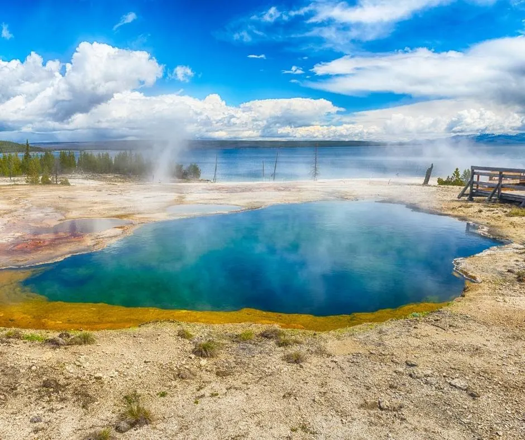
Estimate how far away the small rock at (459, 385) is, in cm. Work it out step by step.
Opposite edges: (449, 380), (468, 388)
Real size ≈ 37.8 cm
Apparent size = √((468 − 449)² + (388 − 380)²) = 21 px
Focal length ≈ 390 px
Distance = focal length × real size ÷ apparent size = 390 × 37.8 ÷ 21 = 702.0 cm
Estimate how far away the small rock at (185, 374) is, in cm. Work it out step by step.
Opposite edges: (176, 375), (193, 375)
Real size ≈ 32.4 cm
Apparent size = 193 − 176 = 17 px
Distance = focal length × real size ÷ apparent size = 390 × 32.4 ÷ 17 = 743.3 cm
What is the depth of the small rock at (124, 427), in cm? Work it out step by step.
Opposite edges: (114, 425), (132, 425)
Real size ≈ 27.9 cm
Apparent size = 132 − 114 = 18 px
Distance = focal length × real size ÷ apparent size = 390 × 27.9 ÷ 18 = 604.5 cm
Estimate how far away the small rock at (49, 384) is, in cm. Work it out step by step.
Opposite edges: (42, 382), (60, 385)
Real size ≈ 35.0 cm
Apparent size = √((60 − 42)² + (385 − 382)²) = 18 px
Distance = focal length × real size ÷ apparent size = 390 × 35.0 ÷ 18 = 758.3 cm
